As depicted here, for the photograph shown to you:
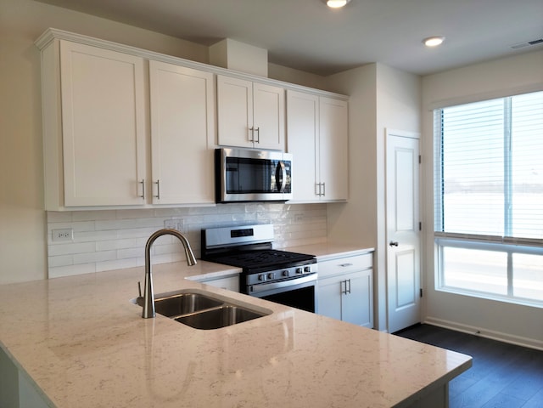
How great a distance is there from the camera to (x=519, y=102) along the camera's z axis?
3.85 metres

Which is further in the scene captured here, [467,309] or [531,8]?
[467,309]

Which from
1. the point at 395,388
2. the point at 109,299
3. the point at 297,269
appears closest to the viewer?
the point at 395,388

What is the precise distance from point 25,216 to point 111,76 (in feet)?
3.35

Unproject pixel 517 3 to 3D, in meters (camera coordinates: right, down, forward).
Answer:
(1.61, -1.30, 2.74)

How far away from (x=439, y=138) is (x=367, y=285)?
1.73 metres

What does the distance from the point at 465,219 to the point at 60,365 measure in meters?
3.92

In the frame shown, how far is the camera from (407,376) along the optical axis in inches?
47.3

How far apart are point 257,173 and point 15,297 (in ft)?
5.98

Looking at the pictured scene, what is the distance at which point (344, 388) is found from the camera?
44.1 inches

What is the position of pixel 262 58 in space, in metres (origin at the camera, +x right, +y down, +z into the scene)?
(-0.08, -1.23, 3.55)

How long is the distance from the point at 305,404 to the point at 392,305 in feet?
10.9

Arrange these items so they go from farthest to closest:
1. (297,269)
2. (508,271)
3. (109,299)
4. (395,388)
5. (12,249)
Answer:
1. (508,271)
2. (297,269)
3. (12,249)
4. (109,299)
5. (395,388)

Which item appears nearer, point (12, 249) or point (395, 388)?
point (395, 388)

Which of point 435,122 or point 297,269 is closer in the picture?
point 297,269

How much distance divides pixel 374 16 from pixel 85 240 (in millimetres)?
2499

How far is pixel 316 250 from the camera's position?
380cm

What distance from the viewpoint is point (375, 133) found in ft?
13.0

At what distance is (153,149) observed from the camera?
110 inches

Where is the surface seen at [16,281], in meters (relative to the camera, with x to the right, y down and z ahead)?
(-1.56, 0.48, 2.57)

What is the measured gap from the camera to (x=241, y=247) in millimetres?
3580

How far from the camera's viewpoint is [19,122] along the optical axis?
8.45 ft

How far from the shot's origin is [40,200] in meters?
2.65
